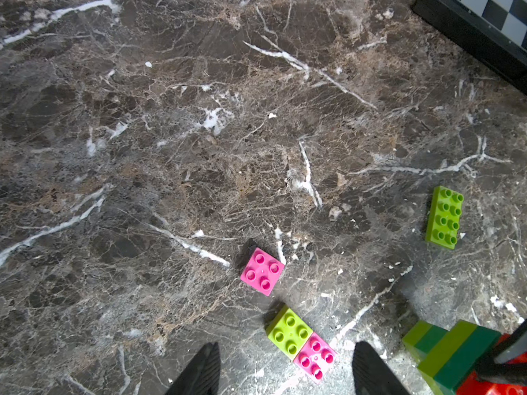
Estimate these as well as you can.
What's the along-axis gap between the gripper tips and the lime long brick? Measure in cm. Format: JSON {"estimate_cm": 18.5}
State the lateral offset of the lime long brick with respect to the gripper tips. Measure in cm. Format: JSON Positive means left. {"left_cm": -18.4}
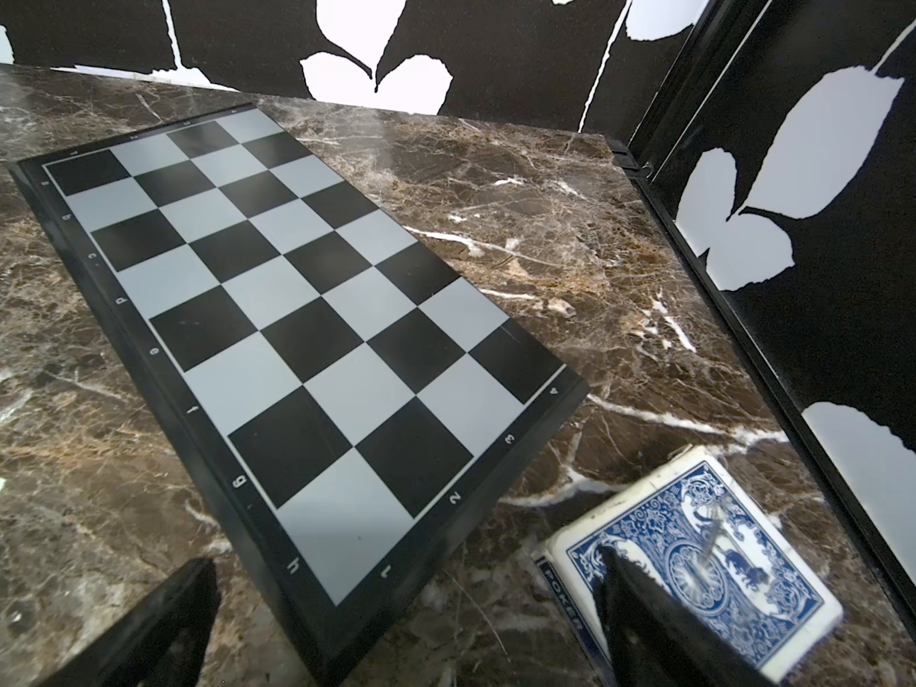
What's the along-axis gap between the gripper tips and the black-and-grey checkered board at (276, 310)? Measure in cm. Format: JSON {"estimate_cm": 9.8}
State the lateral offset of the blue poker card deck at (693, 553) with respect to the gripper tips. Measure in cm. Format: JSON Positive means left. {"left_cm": -10.8}
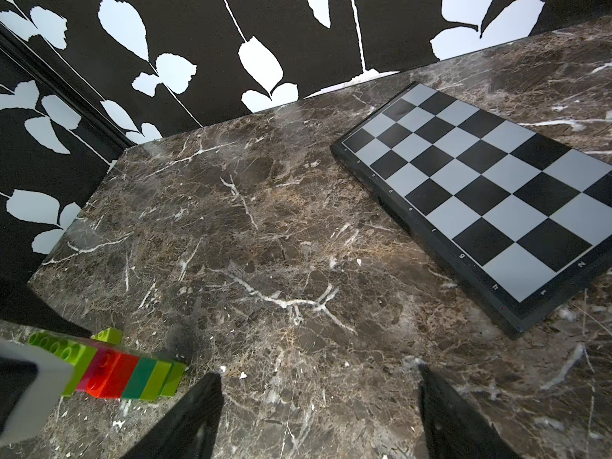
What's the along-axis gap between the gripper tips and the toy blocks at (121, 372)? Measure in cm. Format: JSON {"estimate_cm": 9.1}
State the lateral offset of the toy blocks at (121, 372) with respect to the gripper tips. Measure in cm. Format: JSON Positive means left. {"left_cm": 17.8}
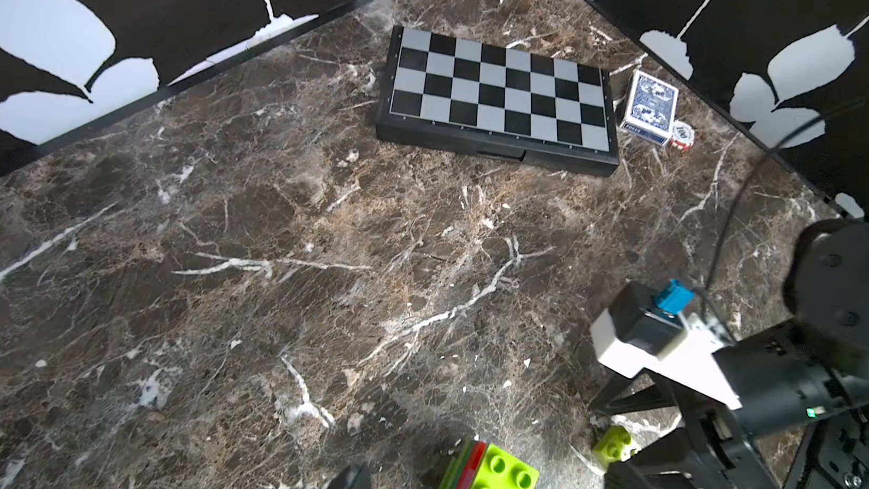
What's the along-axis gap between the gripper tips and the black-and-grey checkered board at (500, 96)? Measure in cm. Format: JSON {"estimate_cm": 40.6}
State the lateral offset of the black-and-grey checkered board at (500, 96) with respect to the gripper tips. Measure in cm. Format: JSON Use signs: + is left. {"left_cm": -2.3}
